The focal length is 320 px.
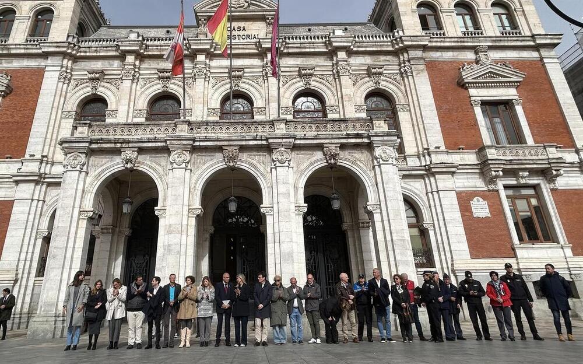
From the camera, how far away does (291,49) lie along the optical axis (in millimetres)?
19812

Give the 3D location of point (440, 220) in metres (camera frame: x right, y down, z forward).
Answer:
(7.52, 1.93, 16.31)

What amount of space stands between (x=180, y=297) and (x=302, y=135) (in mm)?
7714

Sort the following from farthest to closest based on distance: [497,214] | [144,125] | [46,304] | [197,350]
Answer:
1. [497,214]
2. [144,125]
3. [46,304]
4. [197,350]

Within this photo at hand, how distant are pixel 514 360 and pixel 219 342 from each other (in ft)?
21.7

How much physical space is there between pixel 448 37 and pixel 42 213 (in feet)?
81.8

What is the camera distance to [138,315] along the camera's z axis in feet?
27.9

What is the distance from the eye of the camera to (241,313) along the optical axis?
8.56 m

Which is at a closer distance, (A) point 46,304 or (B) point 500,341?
(B) point 500,341

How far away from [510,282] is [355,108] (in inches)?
481

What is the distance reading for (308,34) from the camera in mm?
21766

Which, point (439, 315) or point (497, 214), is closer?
point (439, 315)

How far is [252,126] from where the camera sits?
1386 centimetres

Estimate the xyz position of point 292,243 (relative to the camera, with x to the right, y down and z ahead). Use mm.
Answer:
(32, 2262, 11891)

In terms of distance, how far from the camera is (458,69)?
19.7 metres

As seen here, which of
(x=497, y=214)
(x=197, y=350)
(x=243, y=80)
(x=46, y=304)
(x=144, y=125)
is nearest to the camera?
(x=197, y=350)

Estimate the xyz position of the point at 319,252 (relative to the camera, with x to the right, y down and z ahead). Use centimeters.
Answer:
(145, 368, 1694)

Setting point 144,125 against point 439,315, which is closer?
point 439,315

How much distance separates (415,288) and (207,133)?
9.72 meters

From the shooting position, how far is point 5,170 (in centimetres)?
1661

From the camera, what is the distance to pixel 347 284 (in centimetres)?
913

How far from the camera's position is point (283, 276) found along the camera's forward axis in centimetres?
1142

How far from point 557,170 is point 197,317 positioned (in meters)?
18.6
